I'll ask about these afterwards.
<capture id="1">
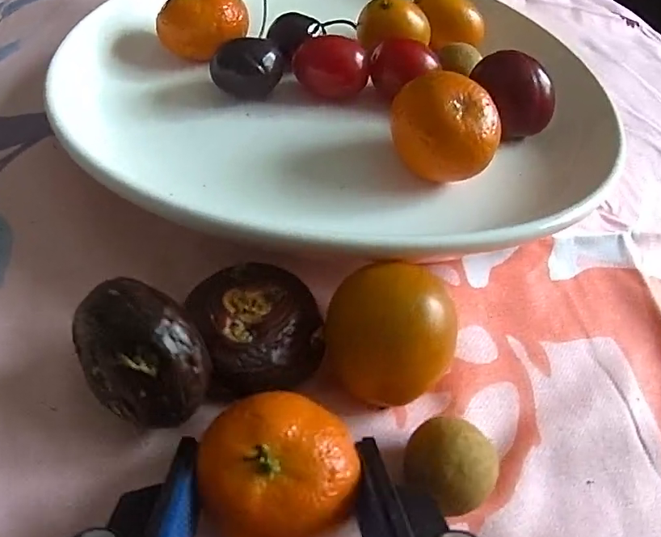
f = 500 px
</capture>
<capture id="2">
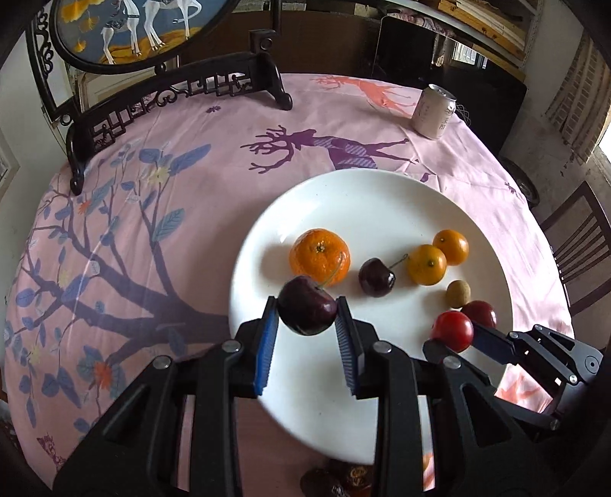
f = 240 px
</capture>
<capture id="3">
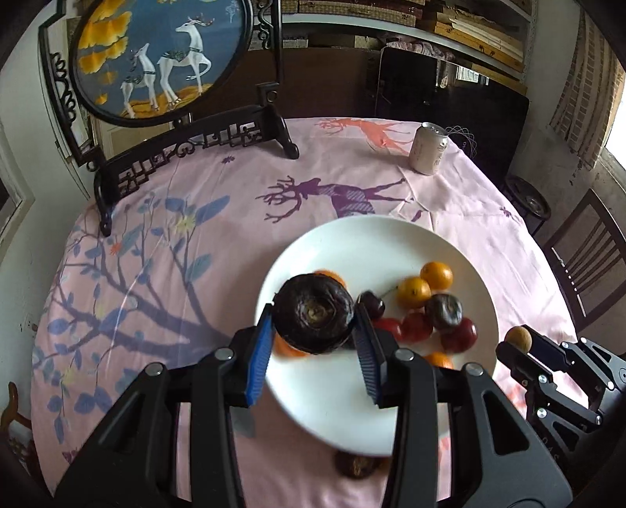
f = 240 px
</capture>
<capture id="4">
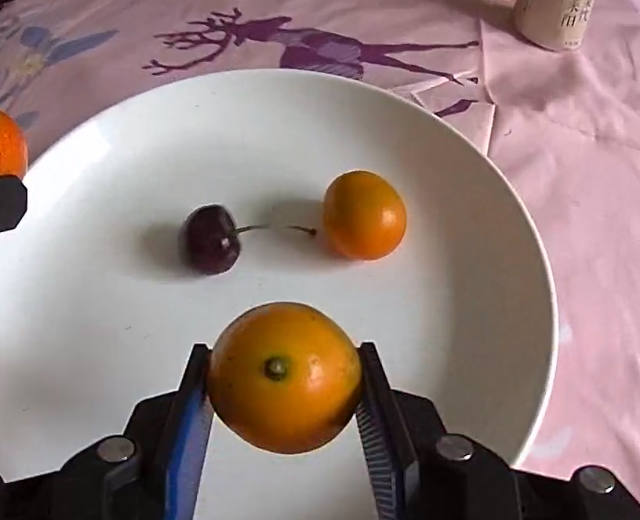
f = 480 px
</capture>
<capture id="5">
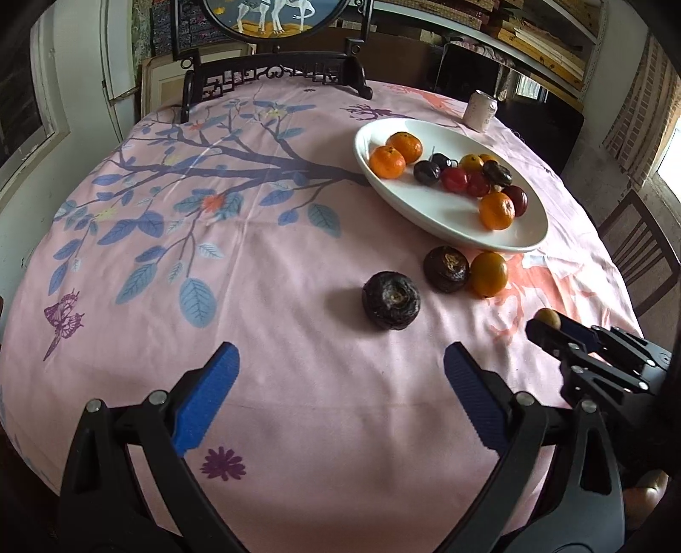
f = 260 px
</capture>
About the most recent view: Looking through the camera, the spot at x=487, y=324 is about 7.4 in away.
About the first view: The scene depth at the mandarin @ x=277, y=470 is 3.8 in.
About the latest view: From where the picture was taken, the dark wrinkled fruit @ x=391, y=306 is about 6.6 in away.
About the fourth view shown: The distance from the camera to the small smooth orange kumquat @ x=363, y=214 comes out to 7.9 in.
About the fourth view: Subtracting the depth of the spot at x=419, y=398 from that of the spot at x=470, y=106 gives 7.0 in.
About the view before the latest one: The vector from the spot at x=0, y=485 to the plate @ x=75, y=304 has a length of 6.2 in.
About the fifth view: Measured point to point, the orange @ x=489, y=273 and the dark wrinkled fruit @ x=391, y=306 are 3.6 in apart.
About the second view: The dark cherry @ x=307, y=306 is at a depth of 4.1 in.
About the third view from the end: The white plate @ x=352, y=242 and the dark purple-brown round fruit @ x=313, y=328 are 7.2 in apart.
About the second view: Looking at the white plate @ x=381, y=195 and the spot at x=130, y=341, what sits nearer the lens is the spot at x=130, y=341.
